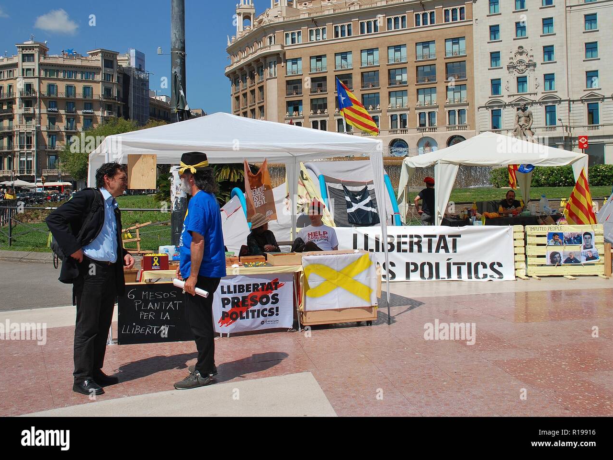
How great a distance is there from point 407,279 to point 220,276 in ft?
21.8

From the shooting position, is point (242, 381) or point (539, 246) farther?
point (539, 246)

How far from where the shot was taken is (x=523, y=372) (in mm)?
5130

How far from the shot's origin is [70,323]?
757 centimetres

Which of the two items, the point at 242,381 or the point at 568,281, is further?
the point at 568,281

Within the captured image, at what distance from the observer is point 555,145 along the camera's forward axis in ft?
206

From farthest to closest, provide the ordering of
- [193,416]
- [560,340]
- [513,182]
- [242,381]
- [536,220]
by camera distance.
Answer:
[513,182] > [536,220] > [560,340] > [242,381] > [193,416]

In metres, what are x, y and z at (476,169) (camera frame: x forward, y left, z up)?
(51.04, -15.86, 5.60)

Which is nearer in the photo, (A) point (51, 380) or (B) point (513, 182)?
(A) point (51, 380)

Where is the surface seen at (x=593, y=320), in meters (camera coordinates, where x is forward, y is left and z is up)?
(7.15, -3.75, -1.18)

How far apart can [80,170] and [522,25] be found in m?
56.9

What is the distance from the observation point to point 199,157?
16.1 feet

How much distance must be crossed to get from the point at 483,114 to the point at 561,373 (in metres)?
67.0

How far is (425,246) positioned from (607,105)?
60.4 metres

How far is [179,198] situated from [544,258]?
719cm

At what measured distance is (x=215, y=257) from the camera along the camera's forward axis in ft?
15.8

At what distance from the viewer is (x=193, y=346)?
6364 mm

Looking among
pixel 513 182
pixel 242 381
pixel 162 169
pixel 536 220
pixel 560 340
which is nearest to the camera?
pixel 242 381

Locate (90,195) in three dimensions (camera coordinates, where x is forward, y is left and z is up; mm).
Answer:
(4850, 1906, 302)

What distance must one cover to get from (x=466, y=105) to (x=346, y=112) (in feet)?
197

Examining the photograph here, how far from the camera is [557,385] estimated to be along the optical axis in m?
4.73

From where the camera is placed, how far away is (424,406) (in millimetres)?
4337
